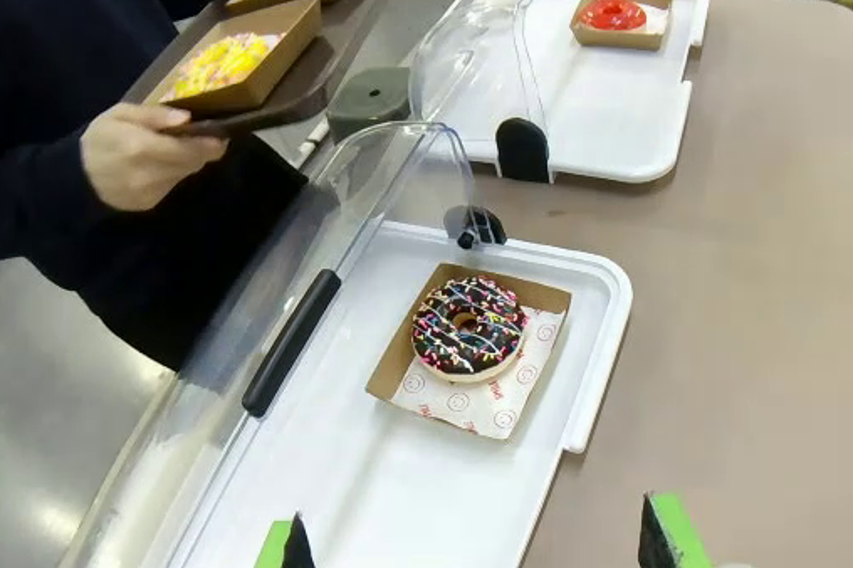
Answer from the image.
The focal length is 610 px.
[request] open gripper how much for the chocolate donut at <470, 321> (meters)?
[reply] 0.092 meters
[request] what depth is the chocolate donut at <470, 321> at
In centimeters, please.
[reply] It's 49.7 centimeters away.
